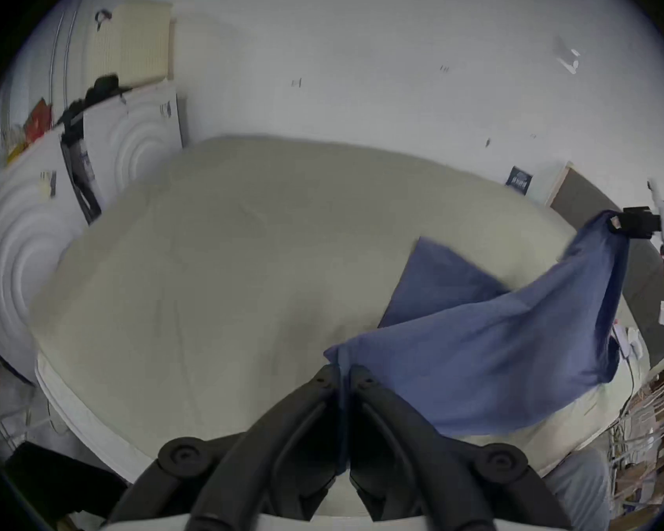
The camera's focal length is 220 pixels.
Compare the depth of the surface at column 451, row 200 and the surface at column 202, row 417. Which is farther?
surface at column 451, row 200
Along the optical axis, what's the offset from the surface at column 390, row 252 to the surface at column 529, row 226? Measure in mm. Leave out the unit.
210
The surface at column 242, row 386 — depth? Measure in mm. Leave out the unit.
207
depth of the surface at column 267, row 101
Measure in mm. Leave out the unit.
846
